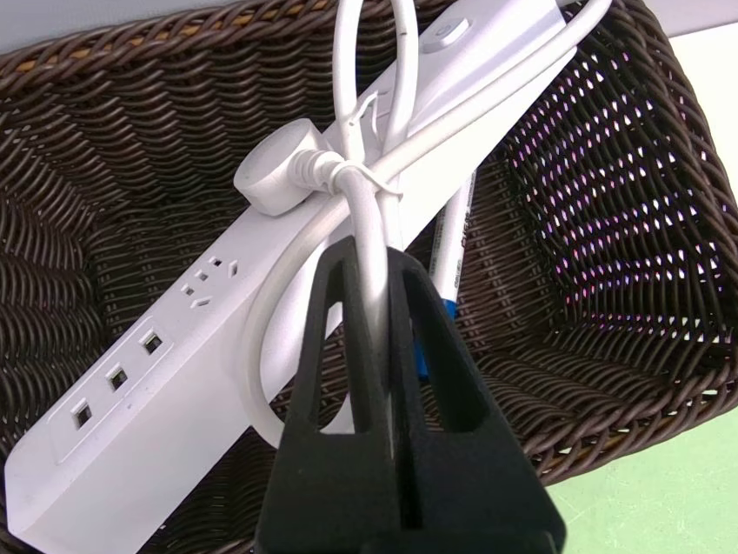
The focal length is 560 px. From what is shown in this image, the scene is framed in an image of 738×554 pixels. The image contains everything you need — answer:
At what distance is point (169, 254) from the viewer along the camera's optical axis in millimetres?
289

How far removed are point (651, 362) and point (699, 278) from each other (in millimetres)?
39

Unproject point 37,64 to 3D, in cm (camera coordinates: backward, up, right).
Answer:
(-20.3, 8.1, -12.6)

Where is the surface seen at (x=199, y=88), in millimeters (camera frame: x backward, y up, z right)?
(-234, 81, -72)

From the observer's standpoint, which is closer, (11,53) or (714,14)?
(11,53)

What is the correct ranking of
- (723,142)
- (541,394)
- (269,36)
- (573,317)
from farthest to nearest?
(723,142)
(573,317)
(541,394)
(269,36)

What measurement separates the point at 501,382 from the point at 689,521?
5.23 inches

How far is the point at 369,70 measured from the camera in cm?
25.9

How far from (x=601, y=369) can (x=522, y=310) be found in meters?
0.065

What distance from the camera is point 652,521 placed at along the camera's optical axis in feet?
0.974

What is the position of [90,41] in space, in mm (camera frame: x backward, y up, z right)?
(-208, 91, -107)

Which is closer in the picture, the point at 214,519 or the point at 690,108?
the point at 214,519

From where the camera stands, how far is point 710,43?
381 millimetres

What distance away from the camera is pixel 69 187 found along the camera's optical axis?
10.26 inches

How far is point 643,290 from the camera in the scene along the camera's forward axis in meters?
0.260

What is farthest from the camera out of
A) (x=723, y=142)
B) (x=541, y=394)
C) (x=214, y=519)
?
(x=723, y=142)

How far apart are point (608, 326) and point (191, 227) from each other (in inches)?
8.48

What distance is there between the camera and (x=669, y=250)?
24.7 centimetres

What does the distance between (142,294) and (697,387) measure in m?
0.248

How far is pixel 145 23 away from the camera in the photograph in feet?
0.689

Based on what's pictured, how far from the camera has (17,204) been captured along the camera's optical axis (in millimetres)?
236

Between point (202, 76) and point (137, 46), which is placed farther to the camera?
point (202, 76)

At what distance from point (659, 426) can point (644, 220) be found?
0.304 feet
